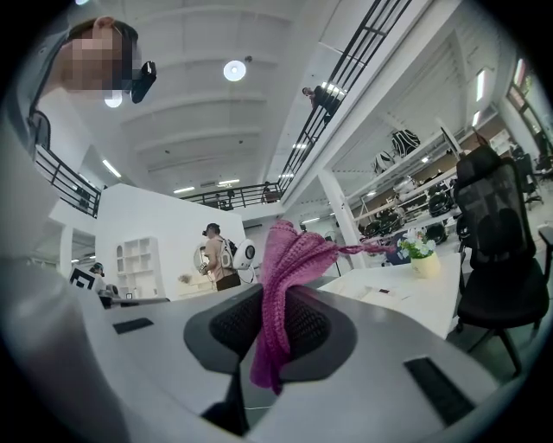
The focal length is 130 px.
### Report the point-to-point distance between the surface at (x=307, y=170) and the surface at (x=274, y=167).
Approx. 14.0ft.

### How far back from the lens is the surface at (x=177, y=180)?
Approx. 19.4ft.

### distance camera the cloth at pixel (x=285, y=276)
Approx. 0.3ft.

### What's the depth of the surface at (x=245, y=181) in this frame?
Approx. 26.1ft.

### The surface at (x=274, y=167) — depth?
Approx. 22.7ft.

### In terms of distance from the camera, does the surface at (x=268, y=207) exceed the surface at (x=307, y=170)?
Yes.

